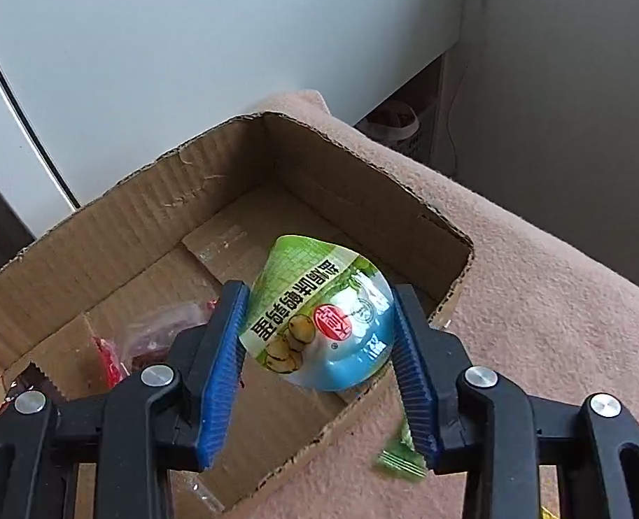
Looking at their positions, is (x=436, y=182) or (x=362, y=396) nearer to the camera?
(x=362, y=396)

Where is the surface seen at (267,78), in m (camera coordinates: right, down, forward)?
(-0.048, -0.163, 0.366)

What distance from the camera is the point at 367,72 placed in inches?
19.00

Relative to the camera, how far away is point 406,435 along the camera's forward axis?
0.638ft

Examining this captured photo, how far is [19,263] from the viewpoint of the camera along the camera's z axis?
0.649 feet

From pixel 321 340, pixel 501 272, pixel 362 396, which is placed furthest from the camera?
pixel 501 272

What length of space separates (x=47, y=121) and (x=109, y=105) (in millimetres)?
48

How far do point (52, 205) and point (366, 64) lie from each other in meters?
0.377

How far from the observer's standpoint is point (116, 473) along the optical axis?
57 mm

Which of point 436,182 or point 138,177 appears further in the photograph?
point 436,182

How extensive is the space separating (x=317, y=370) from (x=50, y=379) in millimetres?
198

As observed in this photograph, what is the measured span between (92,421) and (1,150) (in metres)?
0.222

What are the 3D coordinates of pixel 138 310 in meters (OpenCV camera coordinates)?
(-0.107, 0.034, 0.243)

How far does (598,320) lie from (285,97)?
31.3 centimetres

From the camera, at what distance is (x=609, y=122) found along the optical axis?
0.521 m

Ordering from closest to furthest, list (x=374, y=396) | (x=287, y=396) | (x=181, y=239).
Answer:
(x=374, y=396) → (x=287, y=396) → (x=181, y=239)

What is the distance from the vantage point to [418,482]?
185 mm

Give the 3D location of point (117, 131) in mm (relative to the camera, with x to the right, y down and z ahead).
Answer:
(-147, -88, 278)

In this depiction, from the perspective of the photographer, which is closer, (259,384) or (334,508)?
(334,508)

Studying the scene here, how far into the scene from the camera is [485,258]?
25.0cm

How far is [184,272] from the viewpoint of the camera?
0.842 ft

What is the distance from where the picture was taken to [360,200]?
0.239 m

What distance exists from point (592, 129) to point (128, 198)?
64.5 cm
